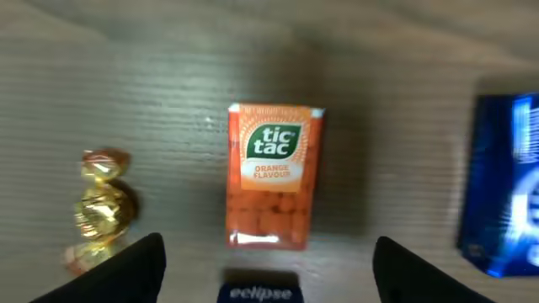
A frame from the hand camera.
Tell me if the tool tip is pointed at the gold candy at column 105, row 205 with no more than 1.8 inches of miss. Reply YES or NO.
NO
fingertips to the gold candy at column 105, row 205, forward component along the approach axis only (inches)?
1.0
